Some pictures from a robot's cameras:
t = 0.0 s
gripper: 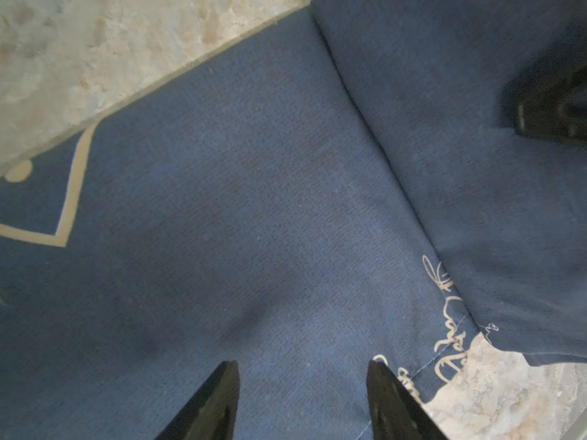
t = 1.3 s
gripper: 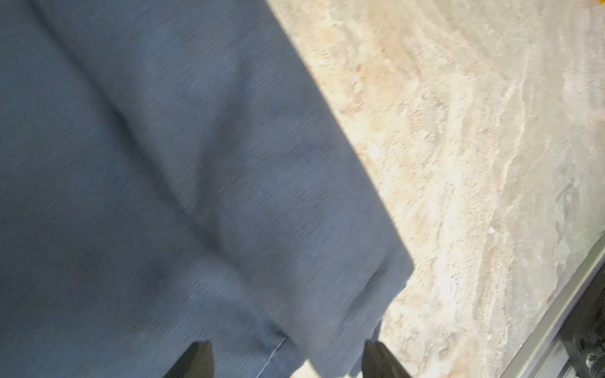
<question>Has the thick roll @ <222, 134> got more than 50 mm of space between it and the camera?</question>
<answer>Yes</answer>
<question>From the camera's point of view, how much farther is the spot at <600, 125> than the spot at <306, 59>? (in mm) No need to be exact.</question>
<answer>141 mm</answer>
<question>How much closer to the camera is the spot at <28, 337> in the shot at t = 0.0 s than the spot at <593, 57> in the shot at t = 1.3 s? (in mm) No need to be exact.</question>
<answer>203 mm</answer>
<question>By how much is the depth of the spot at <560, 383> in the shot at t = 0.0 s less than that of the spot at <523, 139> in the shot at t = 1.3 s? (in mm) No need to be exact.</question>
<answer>78 mm</answer>
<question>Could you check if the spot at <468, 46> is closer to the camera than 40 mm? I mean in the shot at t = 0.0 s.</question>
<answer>No</answer>
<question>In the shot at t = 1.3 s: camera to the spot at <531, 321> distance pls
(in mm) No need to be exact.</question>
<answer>273 mm</answer>
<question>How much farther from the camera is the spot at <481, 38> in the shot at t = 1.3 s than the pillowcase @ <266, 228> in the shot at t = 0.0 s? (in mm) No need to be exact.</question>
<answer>111 mm</answer>
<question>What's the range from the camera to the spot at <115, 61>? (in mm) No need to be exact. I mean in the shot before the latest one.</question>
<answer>122 mm</answer>
